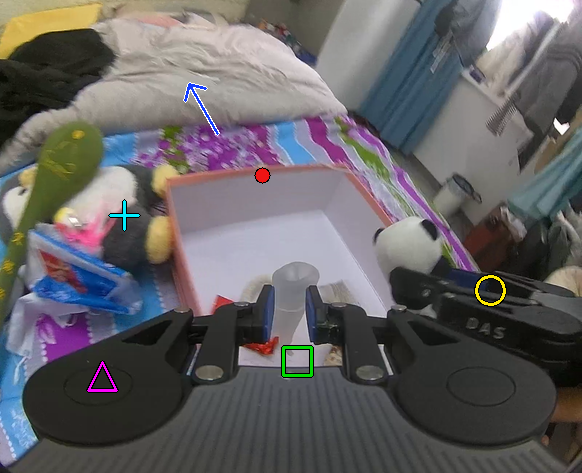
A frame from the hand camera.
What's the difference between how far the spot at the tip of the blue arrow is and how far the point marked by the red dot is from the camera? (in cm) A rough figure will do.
13 cm.
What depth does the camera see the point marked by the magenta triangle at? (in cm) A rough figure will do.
5 cm.
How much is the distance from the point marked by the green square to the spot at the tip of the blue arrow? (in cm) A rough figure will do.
59 cm.
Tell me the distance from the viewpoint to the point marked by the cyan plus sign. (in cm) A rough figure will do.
28 cm.
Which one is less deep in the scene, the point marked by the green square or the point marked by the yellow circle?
The point marked by the yellow circle.
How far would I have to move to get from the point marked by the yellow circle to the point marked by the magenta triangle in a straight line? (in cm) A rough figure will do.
24 cm.
